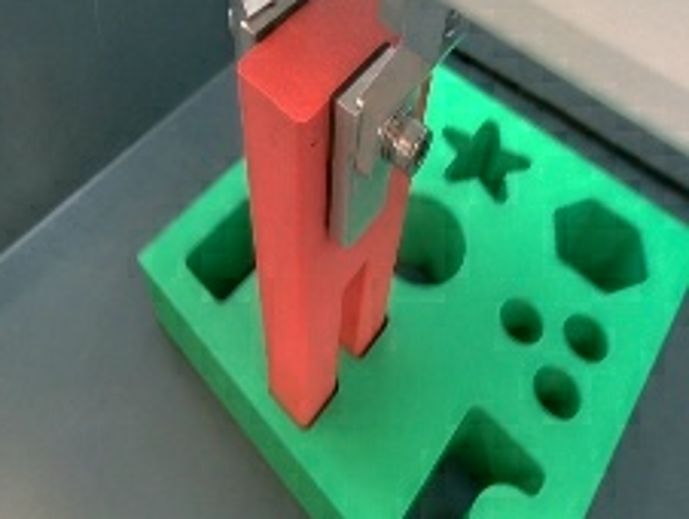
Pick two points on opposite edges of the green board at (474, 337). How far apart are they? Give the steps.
True size ~ 24.3 cm
Edges: (288, 482), (647, 204)
Apparent size = sqrt((647 - 288)**2 + (482 - 204)**2) = 454 px
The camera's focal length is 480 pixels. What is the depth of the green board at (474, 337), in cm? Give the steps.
Depth = focal length * true size / apparent size = 480 * 24.3 / 454 = 25.7 cm
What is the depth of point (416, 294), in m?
0.257
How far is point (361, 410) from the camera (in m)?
0.228
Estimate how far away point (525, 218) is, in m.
0.278
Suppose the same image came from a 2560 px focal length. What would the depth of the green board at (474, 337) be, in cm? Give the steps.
Depth = focal length * true size / apparent size = 2560 * 24.3 / 454 = 137.0 cm
